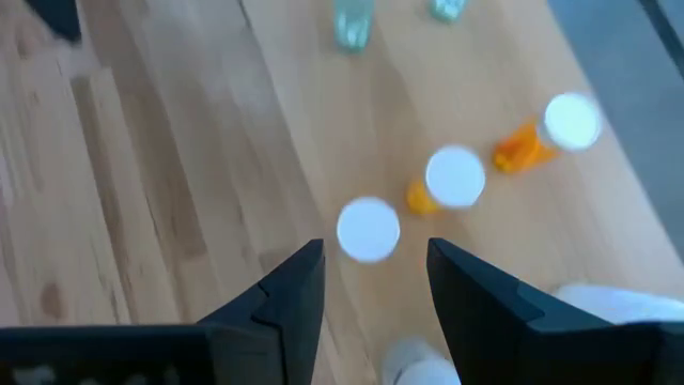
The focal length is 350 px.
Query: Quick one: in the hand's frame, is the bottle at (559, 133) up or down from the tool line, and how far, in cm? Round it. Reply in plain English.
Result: The gripper's vertical error to the bottle at (559, 133), expressed in its own frame, is 3cm up.
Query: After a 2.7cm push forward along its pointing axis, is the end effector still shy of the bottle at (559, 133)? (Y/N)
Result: Y.
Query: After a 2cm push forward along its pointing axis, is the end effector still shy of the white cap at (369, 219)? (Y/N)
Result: Y.
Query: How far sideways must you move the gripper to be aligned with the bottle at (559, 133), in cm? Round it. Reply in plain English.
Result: Measured left/right from the fingertips, the bottle at (559, 133) sits 8cm right.
